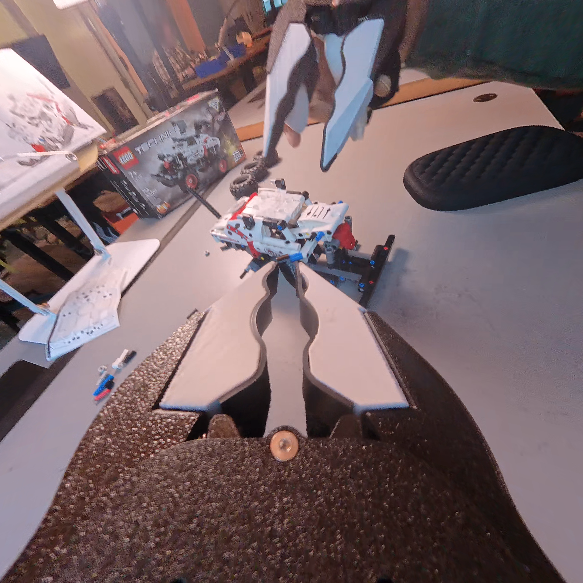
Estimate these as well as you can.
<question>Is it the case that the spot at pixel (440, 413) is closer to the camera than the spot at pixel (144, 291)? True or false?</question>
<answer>True</answer>
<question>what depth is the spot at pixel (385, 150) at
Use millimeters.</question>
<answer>431 mm</answer>
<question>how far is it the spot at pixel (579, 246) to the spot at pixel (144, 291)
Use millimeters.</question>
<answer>504 mm</answer>
